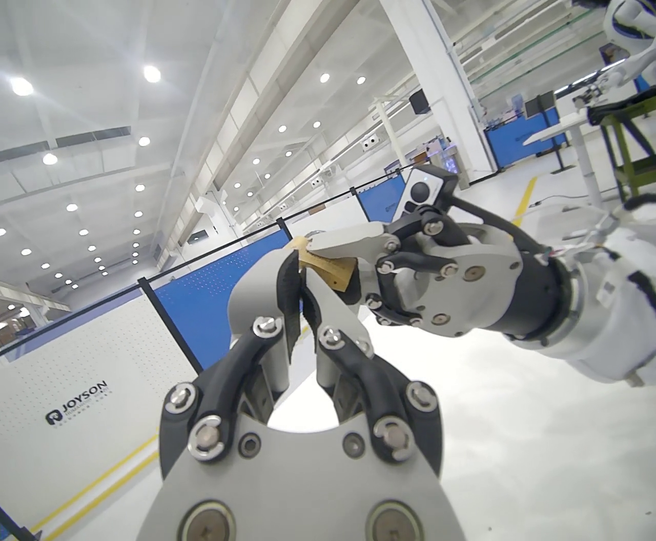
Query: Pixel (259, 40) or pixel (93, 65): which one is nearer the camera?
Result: Going with pixel (93, 65).
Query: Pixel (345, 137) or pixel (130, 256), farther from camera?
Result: Pixel (130, 256) is the farther one.
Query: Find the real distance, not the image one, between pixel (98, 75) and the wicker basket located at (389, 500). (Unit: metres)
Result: I don't see a wicker basket.
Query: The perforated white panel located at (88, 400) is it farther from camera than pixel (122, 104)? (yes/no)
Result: No
